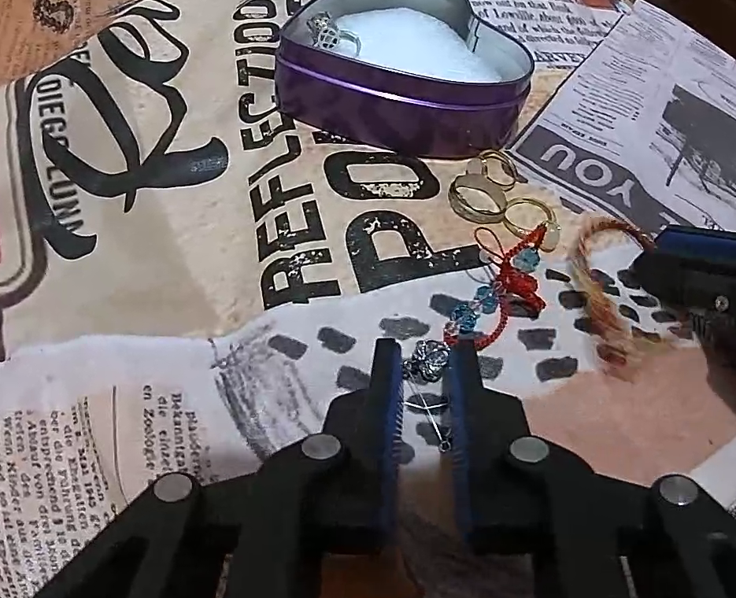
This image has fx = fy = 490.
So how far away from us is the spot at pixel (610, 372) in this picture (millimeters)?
Roughly 125 millimeters from the viewpoint.
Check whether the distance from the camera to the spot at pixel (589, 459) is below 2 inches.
no
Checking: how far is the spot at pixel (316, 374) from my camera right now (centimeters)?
I'd estimate 12.0 centimeters.
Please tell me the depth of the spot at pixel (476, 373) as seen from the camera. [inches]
I'd say 4.1 inches.
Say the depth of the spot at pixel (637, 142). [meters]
Estimated at 0.190 meters.
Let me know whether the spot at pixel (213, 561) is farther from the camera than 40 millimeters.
yes
